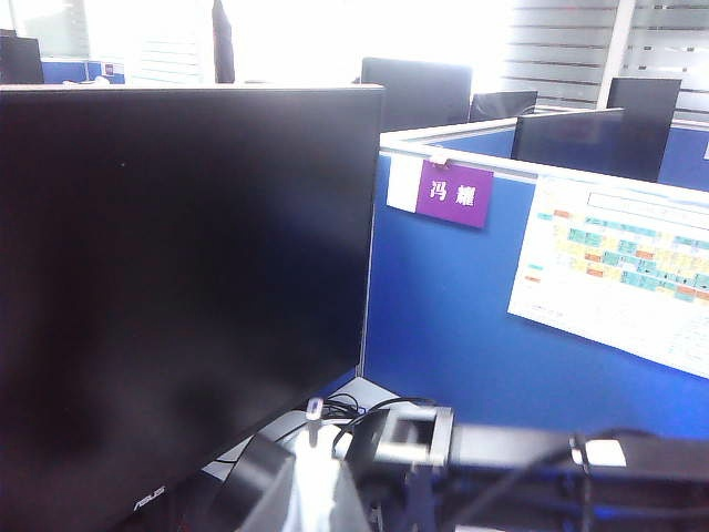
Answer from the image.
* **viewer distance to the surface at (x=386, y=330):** 93 centimeters
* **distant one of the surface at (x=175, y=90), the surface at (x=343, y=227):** The surface at (x=343, y=227)
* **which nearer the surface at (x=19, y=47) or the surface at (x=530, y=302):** The surface at (x=530, y=302)
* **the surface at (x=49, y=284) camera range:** 33 centimeters
